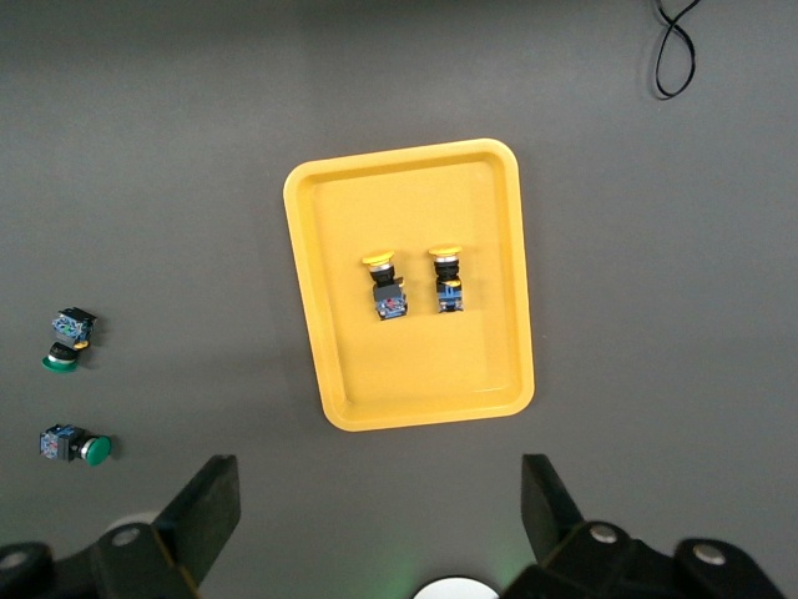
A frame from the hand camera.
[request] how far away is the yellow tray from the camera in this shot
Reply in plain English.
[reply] It's 62.2 cm away.
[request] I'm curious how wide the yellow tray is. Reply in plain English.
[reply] Approximately 26.4 cm.
